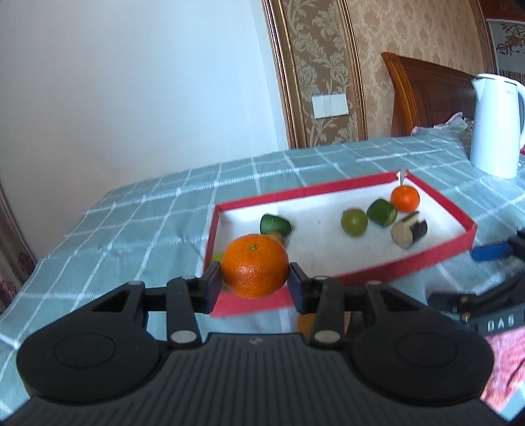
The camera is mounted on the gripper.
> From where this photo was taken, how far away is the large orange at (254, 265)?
Around 12.9 centimeters.
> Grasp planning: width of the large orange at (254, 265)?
Around 3.9 centimeters.
